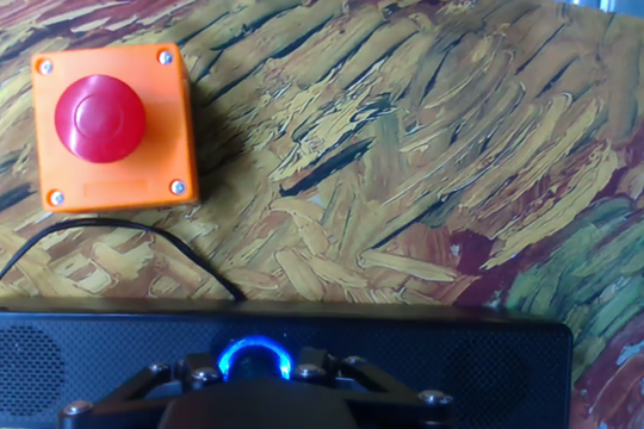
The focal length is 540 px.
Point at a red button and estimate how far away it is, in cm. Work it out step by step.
Pixel: (99, 107)
Edges: (55, 119), (144, 119)
Size in pixels = 144 − 55 = 89 px
Actual size ≈ 3.9 cm
Distance from the camera = focal length × actual size / size in pixels = 540 × 3.9 / 89 = 23.7 cm
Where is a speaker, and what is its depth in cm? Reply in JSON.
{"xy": [36, 353], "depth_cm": 26.8}
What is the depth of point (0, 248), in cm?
32.1
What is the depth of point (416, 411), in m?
0.137
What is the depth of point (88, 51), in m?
0.264
